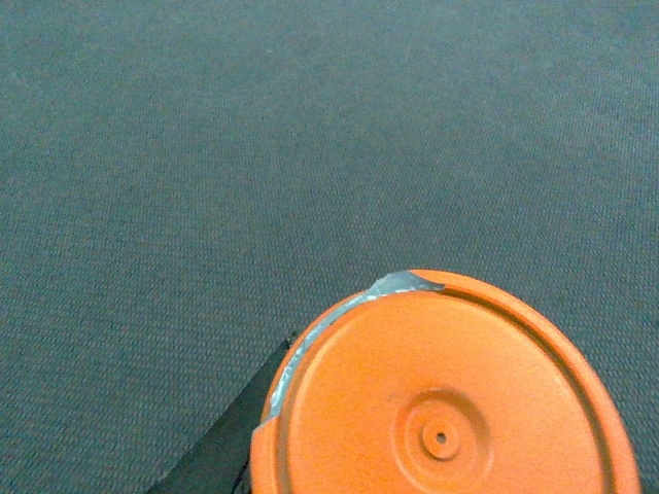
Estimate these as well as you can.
The round orange plastic cap @ (448, 395) is at a depth of 6 centimetres.
The 3D distance between pixel (343, 283) and the round orange plastic cap @ (448, 395) comes to 9 centimetres.
Between pixel (343, 283) and pixel (416, 376), the one that lies farther from the camera is pixel (343, 283).
The z-distance from the camera to pixel (133, 325) is 14 centimetres.
